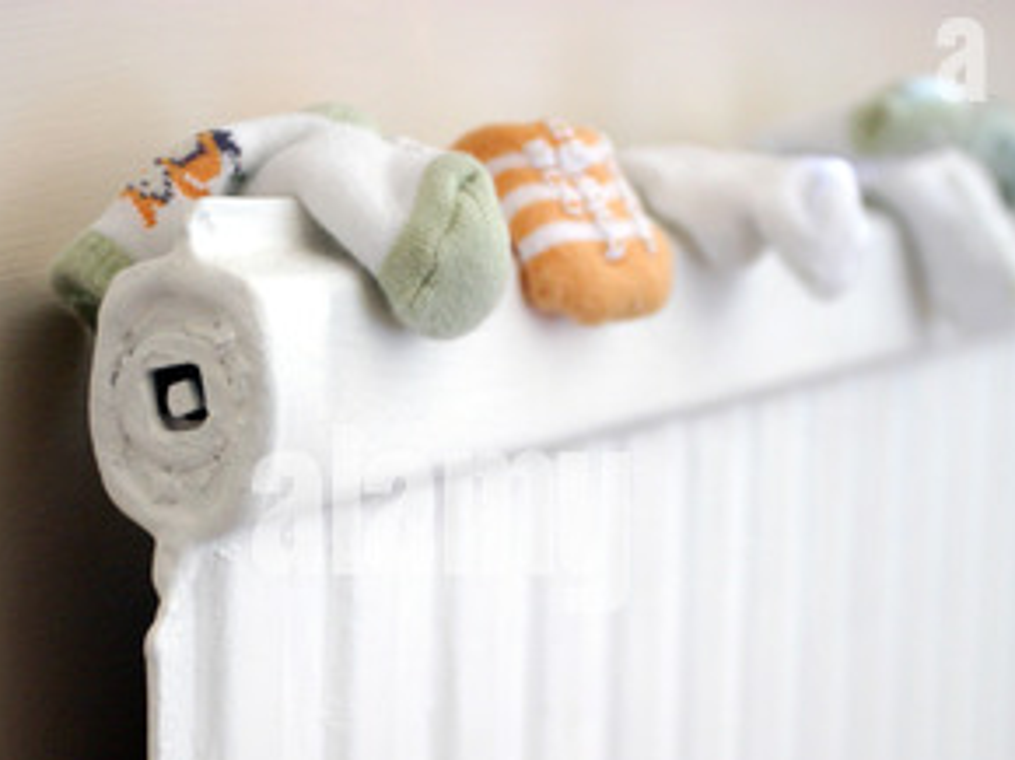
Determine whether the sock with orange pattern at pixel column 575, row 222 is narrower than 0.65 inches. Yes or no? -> no
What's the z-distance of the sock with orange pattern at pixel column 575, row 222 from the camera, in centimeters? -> ~84.1 centimeters
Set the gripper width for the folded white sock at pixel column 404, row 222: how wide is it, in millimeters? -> ~38 millimeters
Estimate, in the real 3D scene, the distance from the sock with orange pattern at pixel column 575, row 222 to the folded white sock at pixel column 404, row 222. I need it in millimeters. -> ~84 millimeters
